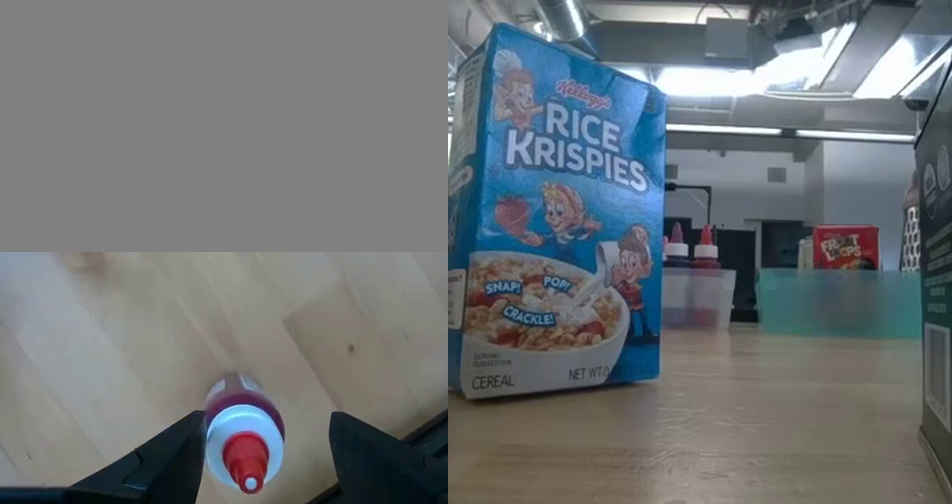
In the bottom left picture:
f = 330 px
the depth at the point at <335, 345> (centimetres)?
20.4 cm

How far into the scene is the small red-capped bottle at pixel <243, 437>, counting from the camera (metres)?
0.105 m

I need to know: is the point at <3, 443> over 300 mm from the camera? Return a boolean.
false

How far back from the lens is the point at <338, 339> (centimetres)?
20.3 cm

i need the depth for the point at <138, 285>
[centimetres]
19.8 cm

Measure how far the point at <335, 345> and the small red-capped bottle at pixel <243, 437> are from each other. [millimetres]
124 mm

